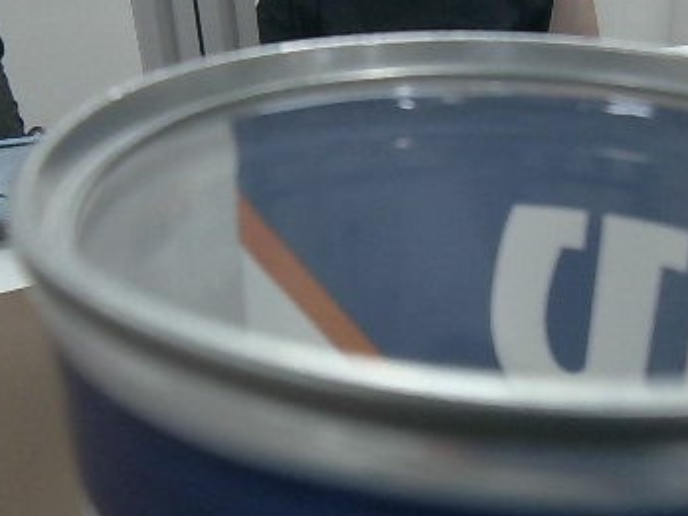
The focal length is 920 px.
What is the distance between the camera and the surface at (586, 428), in meters? Answer in a sentence.
=> The photo places the surface at (586, 428) at a depth of 0.100 m.
From where this photo was taken, how far away is the surface at (101, 311), in meters? Answer in a sentence.
=> The surface at (101, 311) sits 0.113 m from the camera.
Which object has the greater depth, the surface at (317, 12) or the surface at (167, 495)? Answer in a sentence.
=> Of the surface at (317, 12) and the surface at (167, 495), the one farther from the camera is the surface at (317, 12).
Distance from the surface at (611, 408) to the surface at (586, 428), in meters? Answer in a sentence.
=> The real-world distance between the surface at (586, 428) and the surface at (611, 408) is approximately 0.004 m.
Find which of the surface at (611, 408) and the surface at (82, 418) lies farther from the camera. Answer in a sentence.
=> Ranking the surface at (611, 408) and the surface at (82, 418) by depth, the farther comes out as the surface at (82, 418).
Say the depth of the surface at (495, 515). (in meters) Answer in a sentence.
=> The camera sees the surface at (495, 515) at a depth of 0.100 m.
For the log: distance between the surface at (317, 12) and the surface at (495, 515), in meters? Answer in a sentence.
=> Between the surface at (317, 12) and the surface at (495, 515), the distance is 1.491 m.
Judging from the image, how far is the surface at (101, 311) from the surface at (167, 495), in meters? Answer in a sentence.
=> In the real scene, the surface at (101, 311) and the surface at (167, 495) are separated by 0.025 m, point to point.
